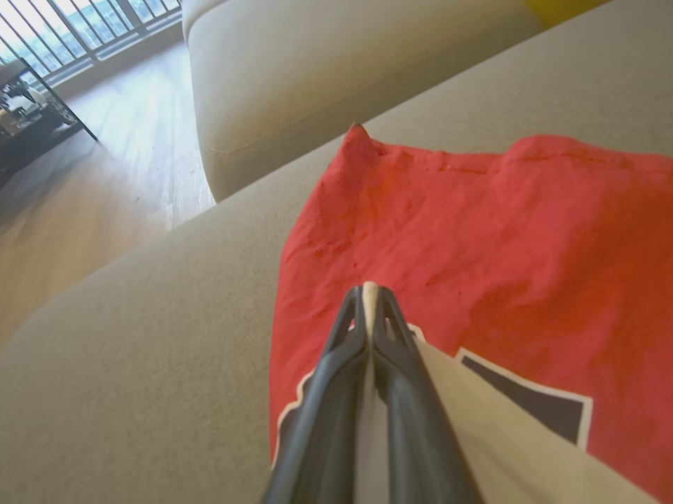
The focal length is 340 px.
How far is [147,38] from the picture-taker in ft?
10.214

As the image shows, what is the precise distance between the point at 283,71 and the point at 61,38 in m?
3.666

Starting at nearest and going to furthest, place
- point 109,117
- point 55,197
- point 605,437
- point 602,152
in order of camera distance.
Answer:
point 605,437
point 602,152
point 55,197
point 109,117

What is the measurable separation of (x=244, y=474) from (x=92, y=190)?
171.6cm

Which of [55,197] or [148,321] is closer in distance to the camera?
[148,321]

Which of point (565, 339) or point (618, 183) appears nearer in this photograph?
point (565, 339)

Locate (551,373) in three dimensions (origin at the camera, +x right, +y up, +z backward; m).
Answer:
(0.072, -0.041, -0.106)

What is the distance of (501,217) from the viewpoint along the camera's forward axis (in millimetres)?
169

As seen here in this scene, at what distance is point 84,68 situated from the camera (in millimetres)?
3178

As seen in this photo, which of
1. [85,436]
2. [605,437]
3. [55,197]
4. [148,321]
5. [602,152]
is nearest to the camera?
[605,437]

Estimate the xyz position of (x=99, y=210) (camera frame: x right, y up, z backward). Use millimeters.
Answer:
(-882, 155, -1358)

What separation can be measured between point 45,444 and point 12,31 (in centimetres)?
411.6

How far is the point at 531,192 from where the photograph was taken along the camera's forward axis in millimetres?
168

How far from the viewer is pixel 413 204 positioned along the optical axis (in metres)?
0.208

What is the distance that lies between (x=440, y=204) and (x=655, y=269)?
106 millimetres

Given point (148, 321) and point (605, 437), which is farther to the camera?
point (148, 321)

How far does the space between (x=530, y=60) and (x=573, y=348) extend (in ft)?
0.937

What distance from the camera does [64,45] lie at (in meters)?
3.058

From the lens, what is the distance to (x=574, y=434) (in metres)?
0.090

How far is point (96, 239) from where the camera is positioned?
1.218m

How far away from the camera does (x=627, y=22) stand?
0.277m

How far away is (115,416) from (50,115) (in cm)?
290.9

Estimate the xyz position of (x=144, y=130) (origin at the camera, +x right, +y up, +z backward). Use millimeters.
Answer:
(-940, 600, -1791)
